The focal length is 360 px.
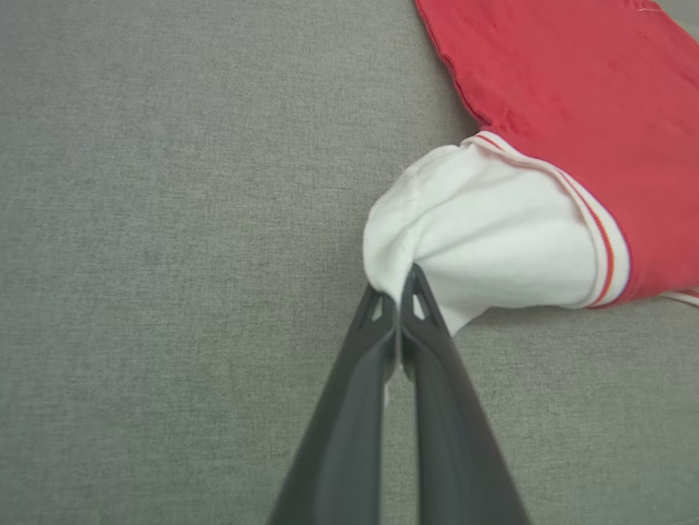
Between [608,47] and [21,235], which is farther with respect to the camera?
[608,47]

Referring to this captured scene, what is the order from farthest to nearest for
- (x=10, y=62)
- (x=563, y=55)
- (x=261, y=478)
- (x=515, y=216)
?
1. (x=563, y=55)
2. (x=10, y=62)
3. (x=261, y=478)
4. (x=515, y=216)

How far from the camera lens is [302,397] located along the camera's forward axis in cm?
16.6

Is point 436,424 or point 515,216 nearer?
point 436,424

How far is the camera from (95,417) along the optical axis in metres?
0.157

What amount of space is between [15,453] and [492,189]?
0.220m

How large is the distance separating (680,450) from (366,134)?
25.6 centimetres

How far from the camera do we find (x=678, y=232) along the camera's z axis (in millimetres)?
194

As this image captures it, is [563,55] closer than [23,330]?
No

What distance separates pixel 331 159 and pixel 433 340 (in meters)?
0.152

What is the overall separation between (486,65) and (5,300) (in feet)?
1.007

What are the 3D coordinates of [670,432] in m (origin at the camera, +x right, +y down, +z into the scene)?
(0.180, 0.096, 0.180)

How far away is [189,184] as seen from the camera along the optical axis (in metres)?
0.190

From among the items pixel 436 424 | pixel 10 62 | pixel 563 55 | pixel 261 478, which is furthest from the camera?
pixel 563 55

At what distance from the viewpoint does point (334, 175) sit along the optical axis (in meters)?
0.200

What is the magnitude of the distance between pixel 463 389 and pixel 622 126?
0.927 feet

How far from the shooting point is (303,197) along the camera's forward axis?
0.635 ft

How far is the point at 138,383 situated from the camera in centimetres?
16.1

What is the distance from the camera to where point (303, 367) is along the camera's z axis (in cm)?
16.9

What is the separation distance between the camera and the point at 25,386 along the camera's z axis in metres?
0.156

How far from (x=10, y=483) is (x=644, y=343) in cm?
31.3

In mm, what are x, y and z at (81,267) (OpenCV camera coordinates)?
(-123, 2, 172)

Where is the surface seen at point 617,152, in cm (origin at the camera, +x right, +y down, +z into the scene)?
(18.6, -7.6, 22.4)
